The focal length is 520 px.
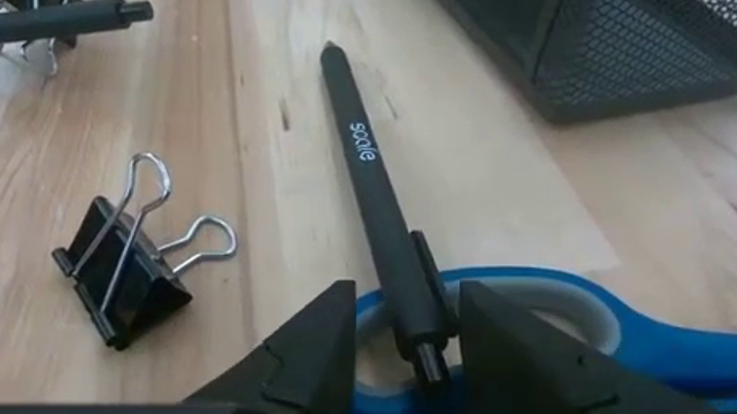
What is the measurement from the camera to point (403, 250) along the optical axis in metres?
0.12

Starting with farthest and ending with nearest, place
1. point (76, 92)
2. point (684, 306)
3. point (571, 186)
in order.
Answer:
1. point (76, 92)
2. point (571, 186)
3. point (684, 306)

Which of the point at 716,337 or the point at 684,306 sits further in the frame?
the point at 684,306

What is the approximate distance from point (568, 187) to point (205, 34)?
0.15m

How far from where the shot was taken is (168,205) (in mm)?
147

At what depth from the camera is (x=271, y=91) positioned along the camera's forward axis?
0.611ft

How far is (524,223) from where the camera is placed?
148mm

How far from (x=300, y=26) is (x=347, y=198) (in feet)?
0.33

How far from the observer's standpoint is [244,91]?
18.6cm

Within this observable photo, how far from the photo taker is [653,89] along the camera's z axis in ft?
0.58

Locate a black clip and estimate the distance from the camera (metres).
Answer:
(128, 271), 0.116 metres

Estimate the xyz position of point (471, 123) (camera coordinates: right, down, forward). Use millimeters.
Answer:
(35, -28, 178)

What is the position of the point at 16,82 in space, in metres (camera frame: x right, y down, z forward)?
(-0.127, -0.045, 0.184)

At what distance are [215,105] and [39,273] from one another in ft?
0.26

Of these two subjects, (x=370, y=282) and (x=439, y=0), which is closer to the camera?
(x=370, y=282)

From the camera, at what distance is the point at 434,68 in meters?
0.20

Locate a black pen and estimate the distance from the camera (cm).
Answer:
(376, 203), 13.3 cm

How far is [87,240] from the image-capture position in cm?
12.4

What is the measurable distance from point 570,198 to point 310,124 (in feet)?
0.28

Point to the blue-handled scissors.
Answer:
(599,342)
